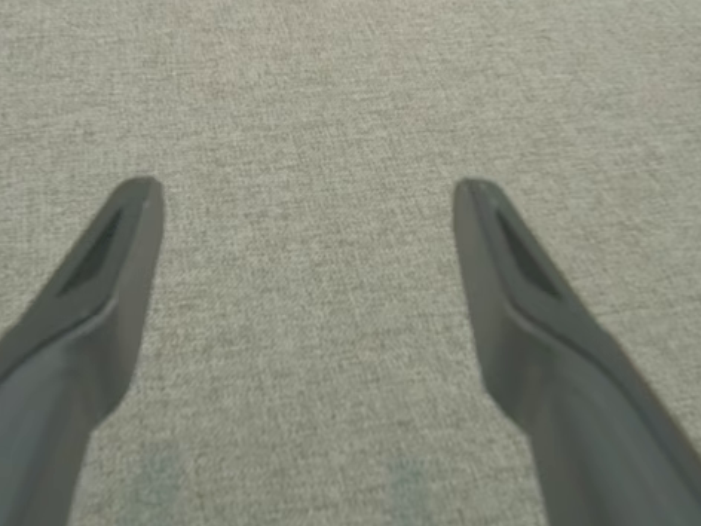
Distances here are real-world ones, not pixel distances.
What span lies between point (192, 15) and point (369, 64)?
6.0 centimetres

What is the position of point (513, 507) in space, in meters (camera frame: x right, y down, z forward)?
(0.031, 0.047, 0.152)

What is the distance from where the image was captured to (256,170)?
0.188 m

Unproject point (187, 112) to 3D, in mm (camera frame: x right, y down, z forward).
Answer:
(-45, -42, 197)

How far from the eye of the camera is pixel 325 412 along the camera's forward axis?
0.155m

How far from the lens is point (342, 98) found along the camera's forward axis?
208 millimetres

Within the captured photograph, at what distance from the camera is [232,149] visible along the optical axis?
191 millimetres

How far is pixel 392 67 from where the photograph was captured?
220mm

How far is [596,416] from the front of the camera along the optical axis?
0.239 feet

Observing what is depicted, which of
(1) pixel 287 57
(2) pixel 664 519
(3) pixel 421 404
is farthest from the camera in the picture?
(1) pixel 287 57

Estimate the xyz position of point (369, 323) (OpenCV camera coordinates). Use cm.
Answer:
(0.4, 1.3, 16.7)

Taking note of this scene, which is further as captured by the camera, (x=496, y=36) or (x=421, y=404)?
(x=496, y=36)

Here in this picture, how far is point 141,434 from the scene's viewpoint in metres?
0.146

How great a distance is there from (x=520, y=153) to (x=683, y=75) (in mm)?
75

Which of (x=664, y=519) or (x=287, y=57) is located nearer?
(x=664, y=519)

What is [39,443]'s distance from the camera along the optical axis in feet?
0.226

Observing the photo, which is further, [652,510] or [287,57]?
[287,57]

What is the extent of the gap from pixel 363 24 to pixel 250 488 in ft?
0.496

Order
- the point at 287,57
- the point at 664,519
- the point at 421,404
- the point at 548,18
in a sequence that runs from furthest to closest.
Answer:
the point at 548,18 → the point at 287,57 → the point at 421,404 → the point at 664,519

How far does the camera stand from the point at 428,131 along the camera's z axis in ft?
0.673

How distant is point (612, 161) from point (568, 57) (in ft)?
0.154

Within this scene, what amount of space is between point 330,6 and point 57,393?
0.193 meters

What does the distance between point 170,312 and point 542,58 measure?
14.6 centimetres
